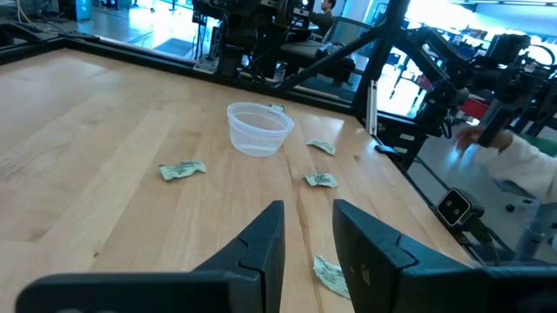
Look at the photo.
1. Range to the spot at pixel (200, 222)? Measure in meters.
I'd estimate 0.287 m.
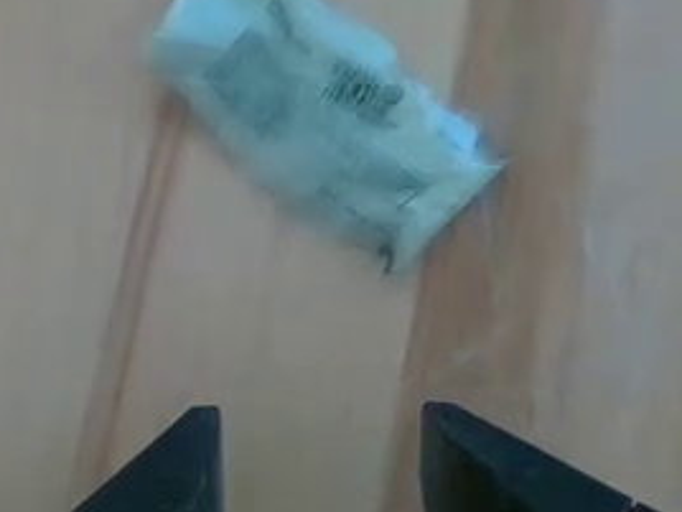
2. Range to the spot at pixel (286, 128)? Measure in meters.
I'd estimate 0.132 m.
